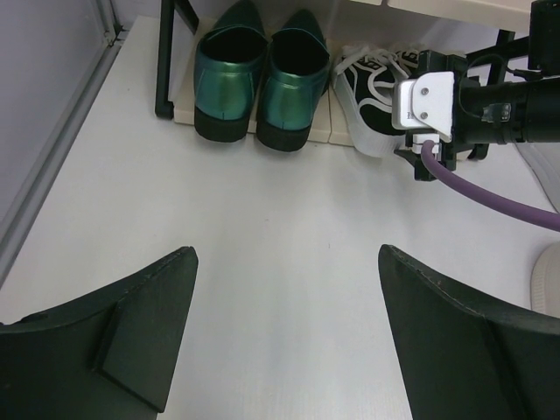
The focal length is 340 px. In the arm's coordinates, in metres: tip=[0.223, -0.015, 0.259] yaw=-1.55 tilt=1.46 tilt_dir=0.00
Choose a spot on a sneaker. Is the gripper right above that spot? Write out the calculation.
Sneaker: at (366, 73)
Spot straight below the gripper: (249, 360)
Offset right in the picture ≈ 0.133 m
Offset up in the picture ≈ 0.357 m
Picture right, in the arm's axes = (cos(yaw), sin(yaw)) = (cos(-1.55), sin(-1.55)) = (0.021, -1.000)
Picture up, in the arm's axes = (-sin(yaw), cos(yaw)) = (1.000, 0.021)
Move = offset right × picture right + offset up × picture up = 0.133 × (0.021, -1.000) + 0.357 × (1.000, 0.021) = (0.360, -0.126) m
Target = tip + move = (0.223, -0.015) + (0.360, -0.126) = (0.583, -0.141) m
Length of the move = √(0.360² + (-0.126)²) = 0.381 m
Lined up (within 0.02 m)? 0.381 ≥ 0.02, so no
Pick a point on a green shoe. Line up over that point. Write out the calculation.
Green shoe: at (236, 52)
Spot straight below the gripper: (249, 360)
Offset right in the picture ≈ -0.046 m
Offset up in the picture ≈ 0.347 m
Picture right, in the arm's axes = (cos(yaw), sin(yaw)) = (cos(-1.55), sin(-1.55)) = (0.021, -1.000)
Picture up, in the arm's axes = (-sin(yaw), cos(yaw)) = (1.000, 0.021)
Move = offset right × picture right + offset up × picture up = -0.046 × (0.021, -1.000) + 0.347 × (1.000, 0.021) = (0.346, 0.053) m
Target = tip + move = (0.223, -0.015) + (0.346, 0.053) = (0.569, 0.038) m
Length of the move = √(0.346² + 0.053²) = 0.350 m
Lined up to begin with (within 0.02 m)? 0.350 ≥ 0.02, so no
